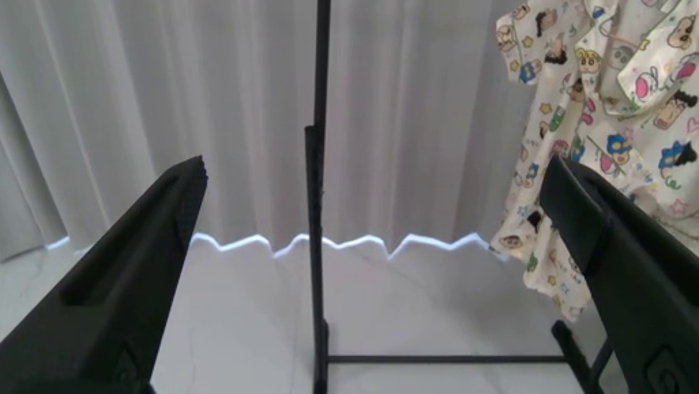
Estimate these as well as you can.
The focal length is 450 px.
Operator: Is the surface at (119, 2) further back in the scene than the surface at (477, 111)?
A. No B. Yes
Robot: A. No
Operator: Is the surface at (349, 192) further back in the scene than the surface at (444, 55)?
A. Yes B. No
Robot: A. Yes
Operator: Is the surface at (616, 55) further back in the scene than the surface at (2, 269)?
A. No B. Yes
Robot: A. No
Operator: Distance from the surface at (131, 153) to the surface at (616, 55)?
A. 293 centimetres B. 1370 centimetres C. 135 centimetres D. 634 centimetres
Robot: C. 135 centimetres
